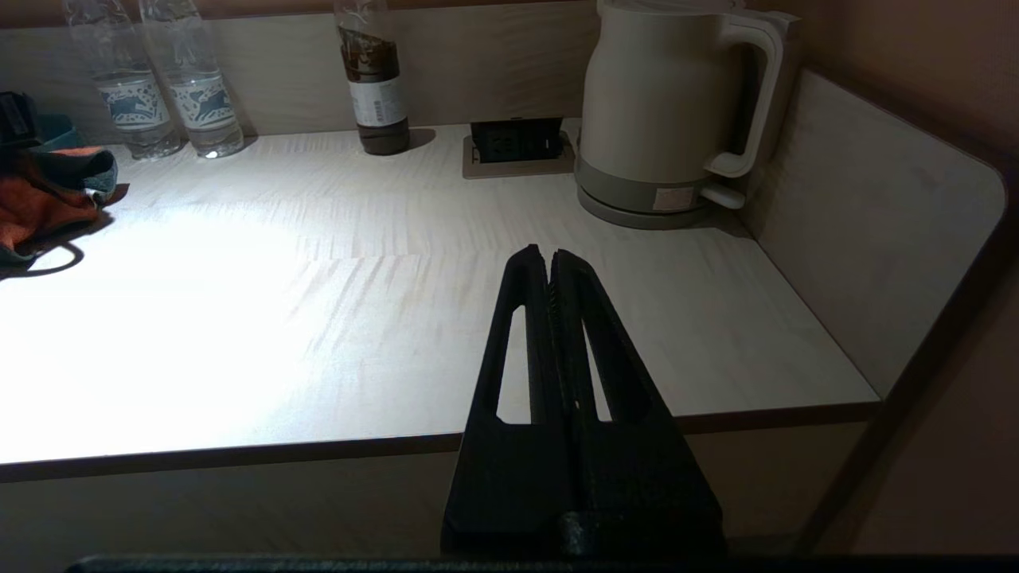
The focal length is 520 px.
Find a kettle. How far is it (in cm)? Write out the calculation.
Position in the image: (663, 80)
Endpoints: (584, 102), (777, 124)
Size in pixels = sqrt((777 - 584)**2 + (124 - 102)**2) = 194 px
Physical size ~ 16.9 cm
Distance from the camera = focal length * physical size / size in pixels = 520 * 16.9 / 194 = 45.3 cm
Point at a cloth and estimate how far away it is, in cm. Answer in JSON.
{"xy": [58, 185], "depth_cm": 52.0}
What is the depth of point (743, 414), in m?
0.335
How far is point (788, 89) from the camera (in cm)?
39.1
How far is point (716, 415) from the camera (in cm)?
33.4
